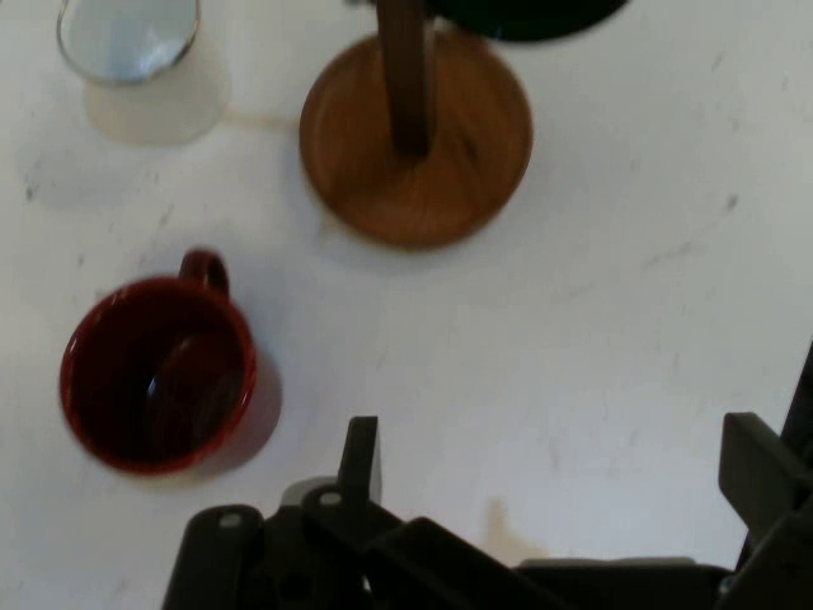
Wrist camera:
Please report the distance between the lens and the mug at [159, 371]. Approx. 0.479 meters
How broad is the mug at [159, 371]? Approx. 0.097 meters
